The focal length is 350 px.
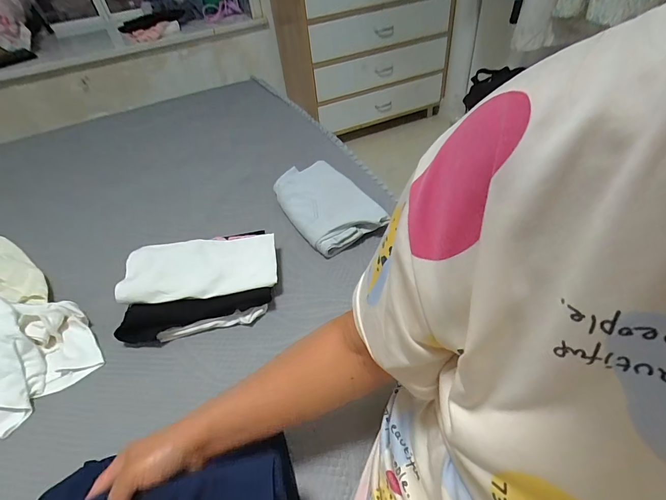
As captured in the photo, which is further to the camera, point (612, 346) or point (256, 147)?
point (256, 147)

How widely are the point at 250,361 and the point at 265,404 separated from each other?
22.1 centimetres

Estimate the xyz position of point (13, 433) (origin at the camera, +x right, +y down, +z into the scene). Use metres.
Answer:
(-0.477, 0.274, 0.530)

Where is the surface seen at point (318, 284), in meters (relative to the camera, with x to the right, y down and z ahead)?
(-0.028, 0.067, 0.691)

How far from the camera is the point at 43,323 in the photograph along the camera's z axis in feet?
2.003

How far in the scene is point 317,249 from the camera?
2.440 ft

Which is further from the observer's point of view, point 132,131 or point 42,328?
point 132,131

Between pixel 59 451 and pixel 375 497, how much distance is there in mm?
465

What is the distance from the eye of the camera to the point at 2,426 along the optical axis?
53.7 centimetres

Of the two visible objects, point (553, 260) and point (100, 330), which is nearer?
point (553, 260)

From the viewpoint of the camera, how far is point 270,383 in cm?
39.0

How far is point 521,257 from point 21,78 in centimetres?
185.4

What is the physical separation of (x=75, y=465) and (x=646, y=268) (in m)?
0.673

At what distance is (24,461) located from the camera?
0.504m

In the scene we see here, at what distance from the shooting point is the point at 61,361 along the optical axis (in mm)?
589

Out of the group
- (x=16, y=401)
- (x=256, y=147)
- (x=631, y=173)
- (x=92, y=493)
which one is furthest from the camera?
(x=256, y=147)

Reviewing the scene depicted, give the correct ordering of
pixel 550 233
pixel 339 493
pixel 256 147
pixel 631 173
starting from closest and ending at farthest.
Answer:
pixel 631 173 < pixel 550 233 < pixel 339 493 < pixel 256 147

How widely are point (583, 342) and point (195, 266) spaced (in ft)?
2.000

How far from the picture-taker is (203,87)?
1.754 metres

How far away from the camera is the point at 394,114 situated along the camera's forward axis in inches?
80.63

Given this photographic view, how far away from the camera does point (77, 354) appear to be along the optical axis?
60.4 cm

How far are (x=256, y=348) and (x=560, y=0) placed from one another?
123.5 centimetres

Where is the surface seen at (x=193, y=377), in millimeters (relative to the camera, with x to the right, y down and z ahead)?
(-229, 209, 581)
